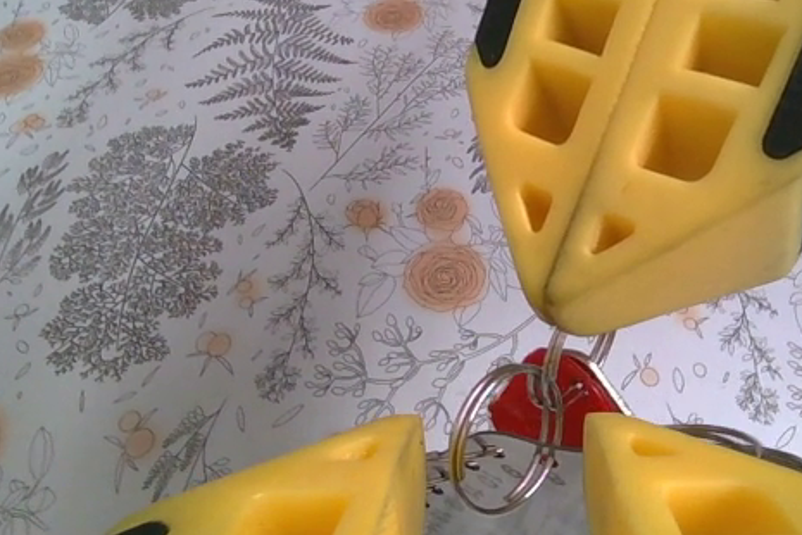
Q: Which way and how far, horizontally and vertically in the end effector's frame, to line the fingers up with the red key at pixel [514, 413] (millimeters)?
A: right by 3 mm, down by 34 mm
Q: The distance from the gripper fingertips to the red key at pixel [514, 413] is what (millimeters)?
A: approximately 54 mm
